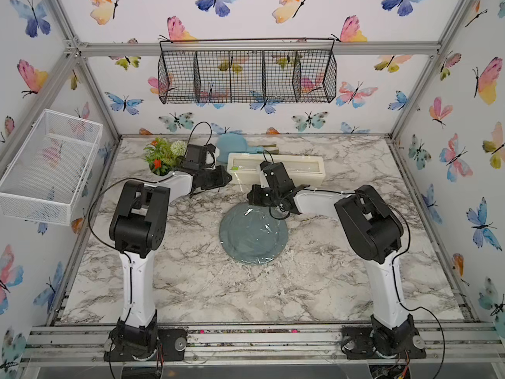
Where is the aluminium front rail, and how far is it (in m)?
(37, 344), 0.765 m
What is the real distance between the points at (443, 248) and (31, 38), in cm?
139.6
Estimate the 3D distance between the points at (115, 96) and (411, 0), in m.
1.04
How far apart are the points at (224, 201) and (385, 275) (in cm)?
57.2
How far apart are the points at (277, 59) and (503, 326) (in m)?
0.96
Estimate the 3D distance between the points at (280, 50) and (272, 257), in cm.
65.1
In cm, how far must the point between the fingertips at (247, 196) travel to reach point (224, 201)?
8.4
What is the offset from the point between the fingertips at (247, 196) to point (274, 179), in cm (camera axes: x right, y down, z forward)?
7.3, -7.1, -18.4
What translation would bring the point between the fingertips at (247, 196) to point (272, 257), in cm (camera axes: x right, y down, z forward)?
7.4, 17.0, -13.2
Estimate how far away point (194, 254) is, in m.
0.91
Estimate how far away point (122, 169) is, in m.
1.13
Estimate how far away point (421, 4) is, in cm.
86.5
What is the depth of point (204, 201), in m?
1.03
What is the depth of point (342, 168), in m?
1.14
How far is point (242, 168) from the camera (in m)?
1.03
